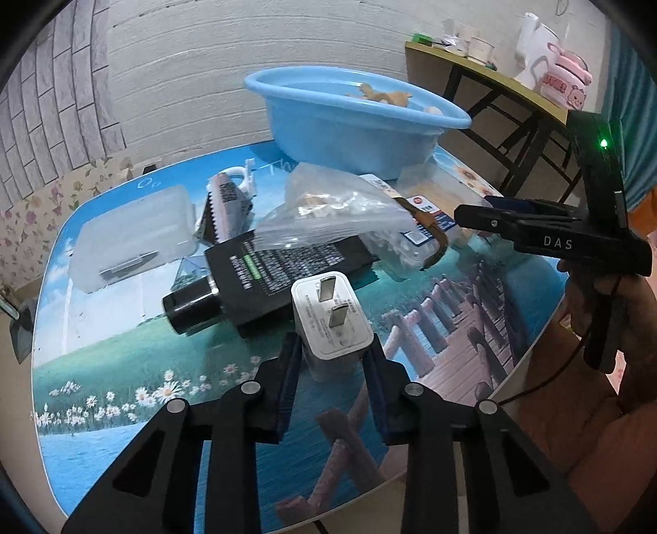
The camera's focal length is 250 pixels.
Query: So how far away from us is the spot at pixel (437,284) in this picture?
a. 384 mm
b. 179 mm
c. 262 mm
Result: b
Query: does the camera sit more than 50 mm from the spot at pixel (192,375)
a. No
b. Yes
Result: b
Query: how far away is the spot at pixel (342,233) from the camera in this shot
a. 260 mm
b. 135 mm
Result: b
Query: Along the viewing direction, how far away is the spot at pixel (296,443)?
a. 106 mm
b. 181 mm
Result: a
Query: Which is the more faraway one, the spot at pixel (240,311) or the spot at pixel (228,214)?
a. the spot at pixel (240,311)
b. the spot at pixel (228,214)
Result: b
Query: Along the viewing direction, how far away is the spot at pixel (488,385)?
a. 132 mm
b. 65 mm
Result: a
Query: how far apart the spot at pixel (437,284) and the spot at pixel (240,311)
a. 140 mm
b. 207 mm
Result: a
